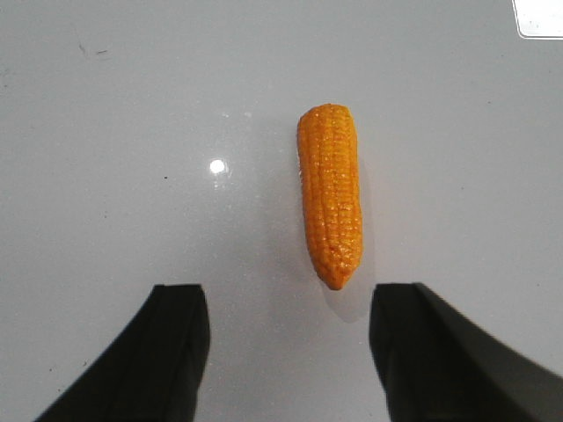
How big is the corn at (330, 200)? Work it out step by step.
Actual size: about 13.2 cm
Endpoints: (325, 105), (336, 289)
Size in the image = sqrt((336 - 325)^2 + (289 - 105)^2) = 184 px
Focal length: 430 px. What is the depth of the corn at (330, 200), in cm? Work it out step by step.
Distance from the camera = focal length * actual size / size in the image = 430 * 13.2 / 184 = 30.8 cm
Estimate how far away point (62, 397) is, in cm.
7.3
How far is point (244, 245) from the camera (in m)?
0.32
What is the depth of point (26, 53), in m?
0.42
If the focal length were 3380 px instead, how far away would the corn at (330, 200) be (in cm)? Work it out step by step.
Distance from the camera = focal length * actual size / size in the image = 3380 * 13.2 / 184 = 242.5 cm
